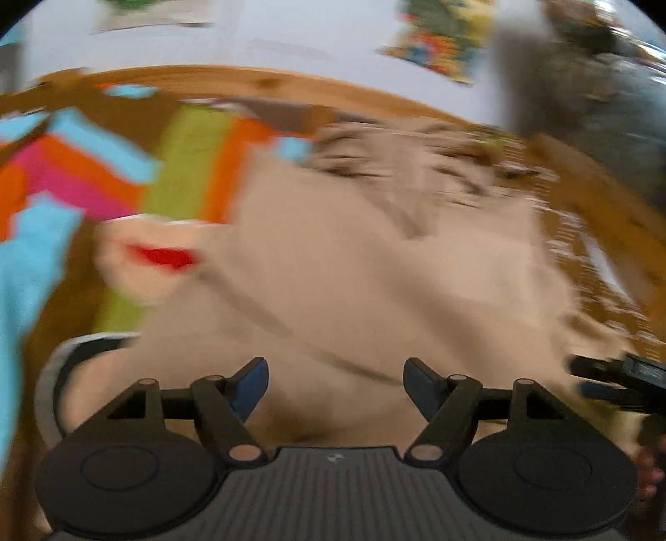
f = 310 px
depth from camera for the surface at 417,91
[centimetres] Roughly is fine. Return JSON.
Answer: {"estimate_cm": 56}
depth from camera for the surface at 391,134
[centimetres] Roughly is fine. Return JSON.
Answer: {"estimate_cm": 44}
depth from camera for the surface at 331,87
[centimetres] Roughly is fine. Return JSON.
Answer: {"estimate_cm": 48}
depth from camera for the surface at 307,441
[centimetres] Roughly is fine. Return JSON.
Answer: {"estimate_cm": 19}
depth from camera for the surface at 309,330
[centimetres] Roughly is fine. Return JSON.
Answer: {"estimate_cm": 25}
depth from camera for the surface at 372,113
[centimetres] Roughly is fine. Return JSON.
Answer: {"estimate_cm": 52}
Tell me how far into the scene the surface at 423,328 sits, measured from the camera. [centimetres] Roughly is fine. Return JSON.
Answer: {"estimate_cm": 27}
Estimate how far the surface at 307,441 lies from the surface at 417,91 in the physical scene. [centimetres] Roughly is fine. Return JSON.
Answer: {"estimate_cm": 68}
